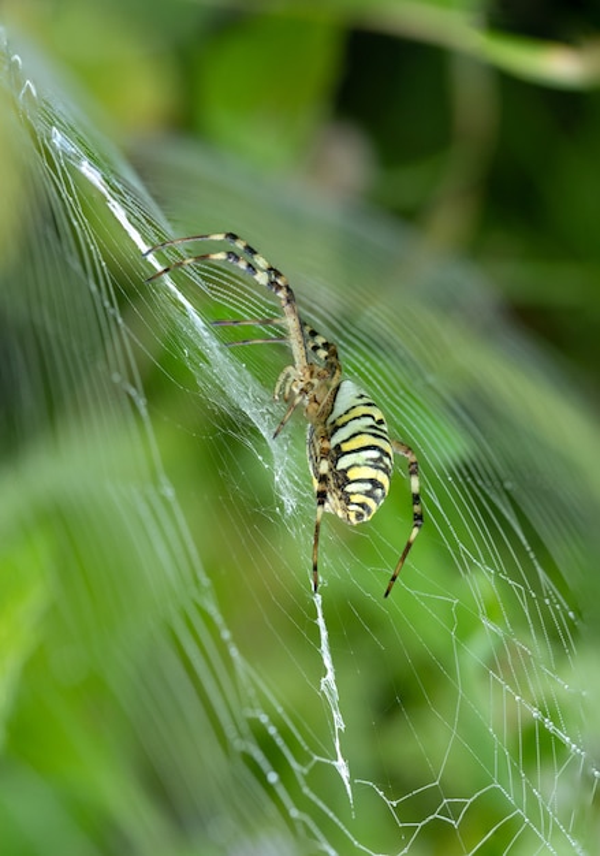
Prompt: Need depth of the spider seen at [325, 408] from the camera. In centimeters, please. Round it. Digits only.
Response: 15

